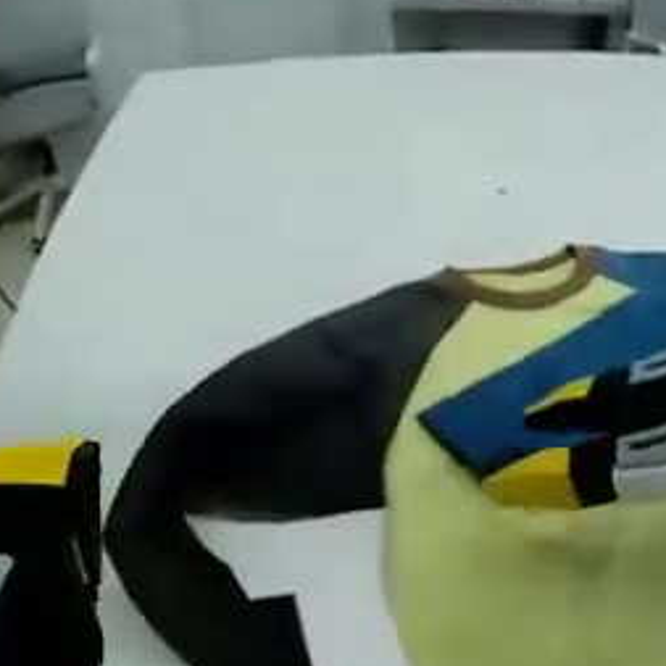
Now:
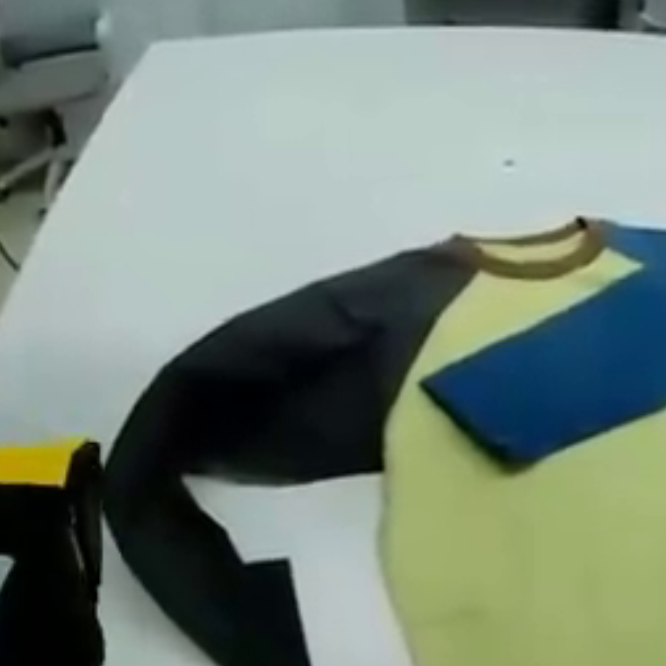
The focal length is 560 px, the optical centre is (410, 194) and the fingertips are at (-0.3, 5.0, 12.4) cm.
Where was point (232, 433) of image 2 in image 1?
[235, 473]
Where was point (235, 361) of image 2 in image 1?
[236, 403]
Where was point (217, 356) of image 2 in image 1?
[217, 399]
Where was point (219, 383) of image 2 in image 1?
[221, 425]
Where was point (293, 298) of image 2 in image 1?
[291, 337]
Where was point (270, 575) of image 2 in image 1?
[276, 611]
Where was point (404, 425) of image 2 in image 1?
[402, 459]
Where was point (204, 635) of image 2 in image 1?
out of view
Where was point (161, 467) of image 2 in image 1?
[165, 507]
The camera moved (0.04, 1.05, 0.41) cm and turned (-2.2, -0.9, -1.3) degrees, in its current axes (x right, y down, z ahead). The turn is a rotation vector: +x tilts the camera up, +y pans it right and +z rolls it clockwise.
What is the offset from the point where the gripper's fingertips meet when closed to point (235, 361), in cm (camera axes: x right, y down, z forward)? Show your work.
Match in image 1: (236, 403)
Lens distortion: too large to triangulate
Depth by eye ≈ 27.6 cm
Right of the camera ≈ -9.2 cm
Down from the camera ≈ 8.8 cm
Offset = (right, down, depth) - fingertips = (-9.2, 8.8, 27.6) - (-0.3, 5.0, 12.4) = (-8.9, 3.8, 15.2) cm
Would the fingertips close on that exact spot? no
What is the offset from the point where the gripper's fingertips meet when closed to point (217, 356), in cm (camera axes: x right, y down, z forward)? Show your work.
Match in image 1: (217, 399)
Lens distortion: too large to triangulate
Depth by eye ≈ 26.9 cm
Right of the camera ≈ -10.0 cm
Down from the camera ≈ 8.4 cm
Offset = (right, down, depth) - fingertips = (-10.0, 8.4, 26.9) - (-0.3, 5.0, 12.4) = (-9.7, 3.4, 14.5) cm
Would the fingertips close on that exact spot? no
